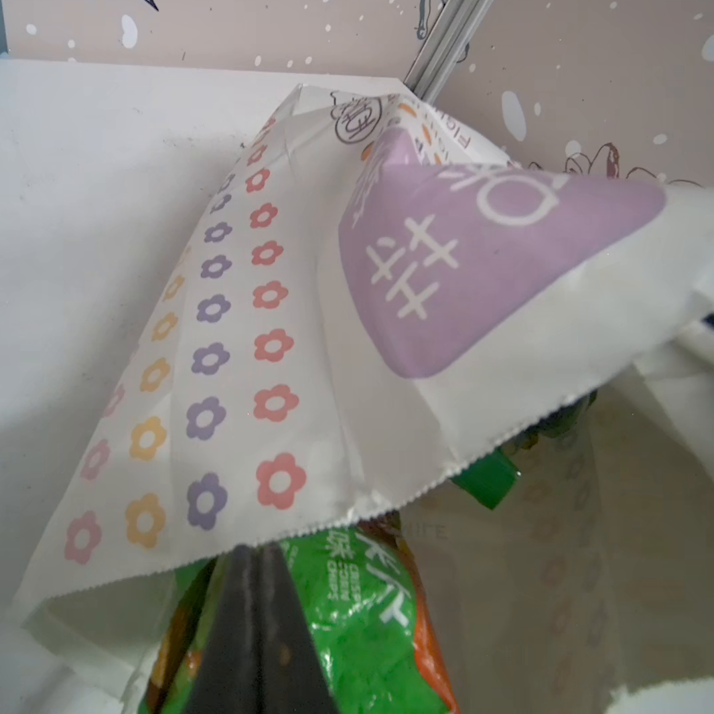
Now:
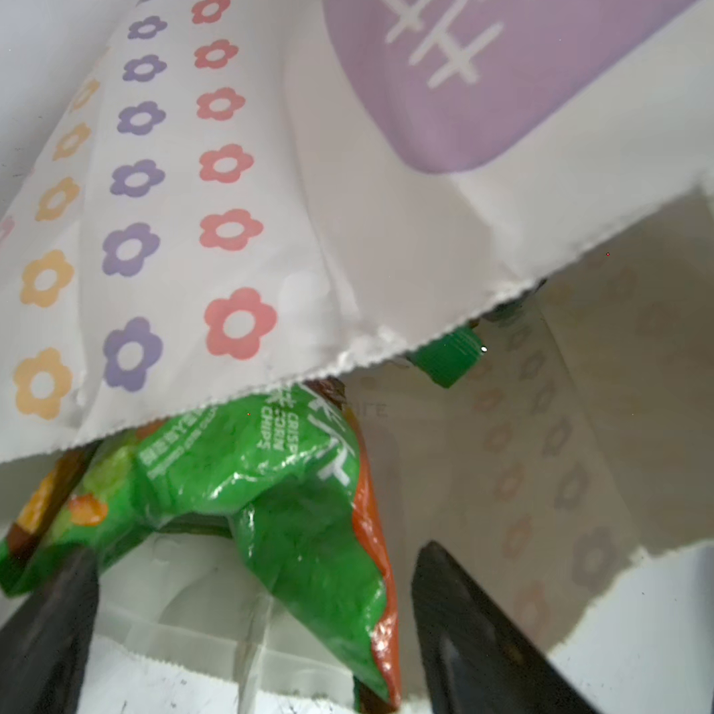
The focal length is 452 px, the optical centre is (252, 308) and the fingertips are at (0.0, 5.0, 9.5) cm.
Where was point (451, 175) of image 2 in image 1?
[414, 380]
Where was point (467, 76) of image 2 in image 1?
[420, 314]
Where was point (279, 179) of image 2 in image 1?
[311, 359]
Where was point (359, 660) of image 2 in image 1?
out of view
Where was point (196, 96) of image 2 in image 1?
[252, 289]
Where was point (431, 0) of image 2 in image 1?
[395, 261]
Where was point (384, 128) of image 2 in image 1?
[374, 340]
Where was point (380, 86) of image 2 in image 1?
[369, 311]
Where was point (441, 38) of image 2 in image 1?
[403, 286]
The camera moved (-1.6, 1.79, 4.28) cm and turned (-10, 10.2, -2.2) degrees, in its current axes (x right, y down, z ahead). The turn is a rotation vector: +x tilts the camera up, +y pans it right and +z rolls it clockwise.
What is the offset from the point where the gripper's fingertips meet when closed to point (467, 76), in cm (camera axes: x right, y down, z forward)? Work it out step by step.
In image 1: (420, 314)
Lens distortion: small, but non-square pixels can throw off triangulation
Depth by eye ≈ 7.6 cm
Right of the camera ≈ 3.6 cm
Down from the camera ≈ -3.7 cm
Offset = (right, down, depth) - fingertips = (3.6, -3.7, 7.6) - (0.0, 5.0, 9.5) = (3.6, -8.7, -1.9) cm
Between the fingers? no
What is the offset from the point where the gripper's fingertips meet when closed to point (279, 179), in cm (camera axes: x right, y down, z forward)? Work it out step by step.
In image 1: (311, 359)
Lens distortion: small, but non-square pixels can throw off triangulation
Depth by eye ≈ 10.3 cm
Right of the camera ≈ 0.6 cm
Down from the camera ≈ -2.7 cm
Offset = (right, down, depth) - fingertips = (0.6, -2.7, 10.3) - (0.0, 5.0, 9.5) = (0.6, -7.7, 0.8) cm
Between the fingers? no
